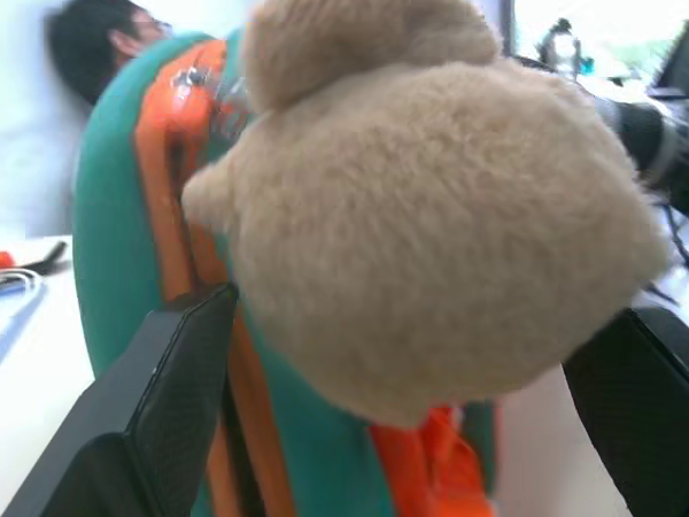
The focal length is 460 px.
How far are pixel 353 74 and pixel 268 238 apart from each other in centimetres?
3.4

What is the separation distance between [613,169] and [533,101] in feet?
0.052

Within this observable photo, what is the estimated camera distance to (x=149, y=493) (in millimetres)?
60

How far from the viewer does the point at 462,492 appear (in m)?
0.205

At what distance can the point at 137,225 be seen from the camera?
0.111 meters

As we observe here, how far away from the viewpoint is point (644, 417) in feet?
0.227

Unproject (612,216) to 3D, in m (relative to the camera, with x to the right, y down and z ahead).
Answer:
(0.039, -0.006, 0.065)

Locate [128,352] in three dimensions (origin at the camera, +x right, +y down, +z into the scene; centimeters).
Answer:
(-3.4, 1.5, 7.0)

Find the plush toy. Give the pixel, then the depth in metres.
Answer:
[430, 215], 0.068 metres

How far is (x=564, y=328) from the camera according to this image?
0.230 feet

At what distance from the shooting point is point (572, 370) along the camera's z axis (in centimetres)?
8.3

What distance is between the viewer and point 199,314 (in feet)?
0.269

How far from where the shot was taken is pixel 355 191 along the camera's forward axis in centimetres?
7.0

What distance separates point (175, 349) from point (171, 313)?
11mm
